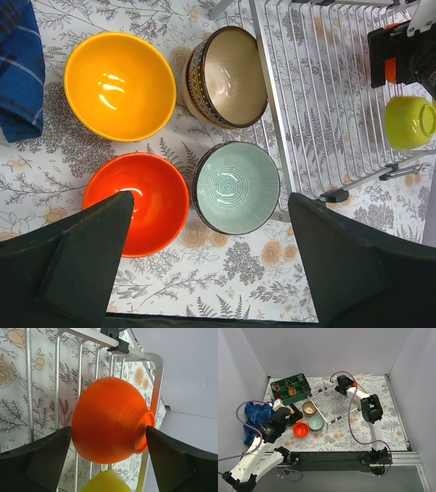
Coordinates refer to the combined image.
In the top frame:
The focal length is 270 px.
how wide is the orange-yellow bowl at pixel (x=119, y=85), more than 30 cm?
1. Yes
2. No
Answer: 2
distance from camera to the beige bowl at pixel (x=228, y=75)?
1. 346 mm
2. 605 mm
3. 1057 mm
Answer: 1
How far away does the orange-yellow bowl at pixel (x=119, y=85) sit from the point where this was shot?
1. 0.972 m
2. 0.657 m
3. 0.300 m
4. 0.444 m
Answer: 3
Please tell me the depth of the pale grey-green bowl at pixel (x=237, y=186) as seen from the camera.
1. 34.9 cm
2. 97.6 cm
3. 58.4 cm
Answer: 1
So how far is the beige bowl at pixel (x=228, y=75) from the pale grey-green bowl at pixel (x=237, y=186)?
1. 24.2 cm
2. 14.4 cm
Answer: 2
